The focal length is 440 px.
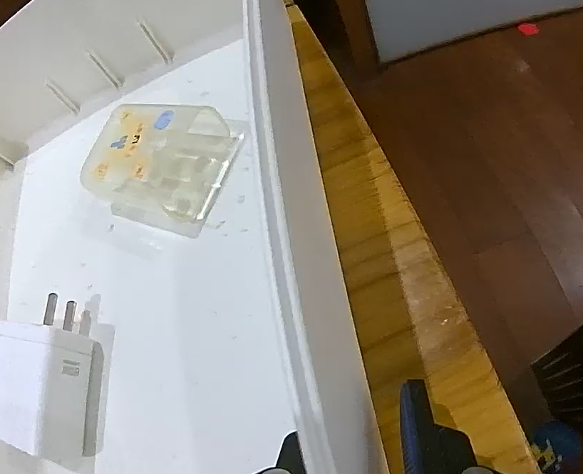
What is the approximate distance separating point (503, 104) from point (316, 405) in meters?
1.004

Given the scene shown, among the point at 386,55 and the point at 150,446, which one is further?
the point at 386,55

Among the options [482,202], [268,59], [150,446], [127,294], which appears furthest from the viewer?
[482,202]

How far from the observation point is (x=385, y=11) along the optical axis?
0.890m

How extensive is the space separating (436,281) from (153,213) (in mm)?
130

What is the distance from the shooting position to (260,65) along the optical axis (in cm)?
8.9

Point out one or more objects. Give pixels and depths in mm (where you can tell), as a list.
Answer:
- clear plastic box (164, 162)
- white charger plug (46, 389): 154 mm

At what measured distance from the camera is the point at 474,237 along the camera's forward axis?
0.789 m

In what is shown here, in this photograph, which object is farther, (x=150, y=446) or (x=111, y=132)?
(x=111, y=132)

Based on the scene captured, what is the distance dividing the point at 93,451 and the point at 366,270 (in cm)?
14.3

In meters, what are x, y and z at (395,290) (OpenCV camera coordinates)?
(0.036, 0.018, 0.147)

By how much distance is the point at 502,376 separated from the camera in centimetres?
67.1

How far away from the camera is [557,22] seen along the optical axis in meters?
0.939

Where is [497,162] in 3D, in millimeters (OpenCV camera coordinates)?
(418, -164, 835)

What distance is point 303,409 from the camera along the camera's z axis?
0.058 meters

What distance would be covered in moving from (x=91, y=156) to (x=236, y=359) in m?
0.119

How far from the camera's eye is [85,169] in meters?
0.192

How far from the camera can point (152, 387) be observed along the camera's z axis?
0.167 metres
